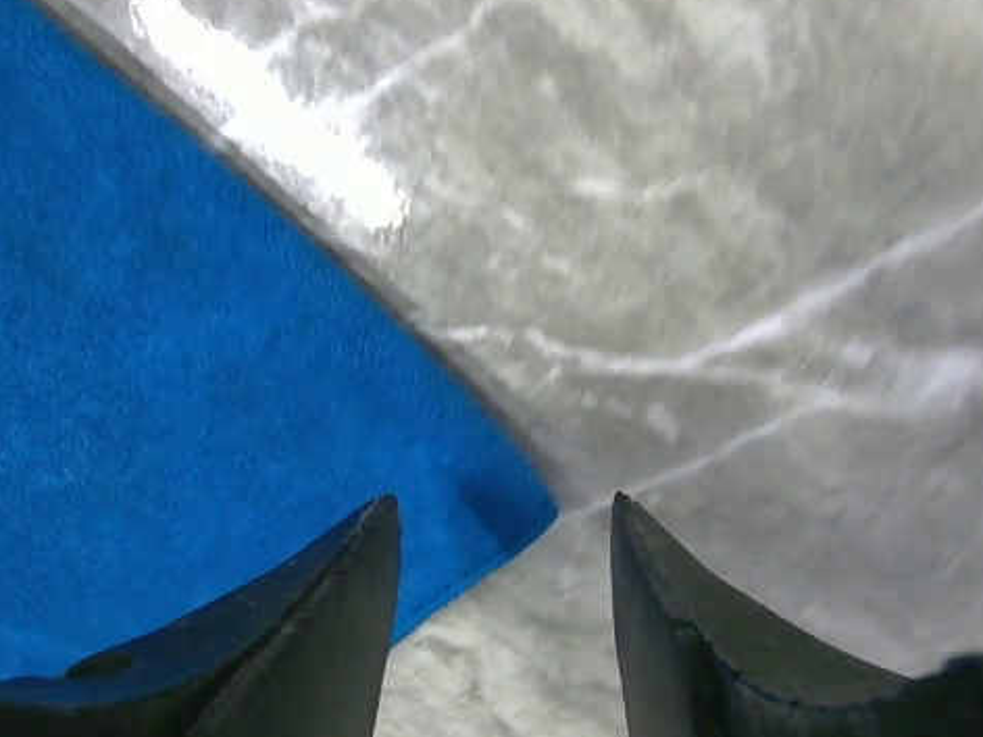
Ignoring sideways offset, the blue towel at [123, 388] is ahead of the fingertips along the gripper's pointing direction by 0.046 m.
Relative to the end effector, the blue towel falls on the left.
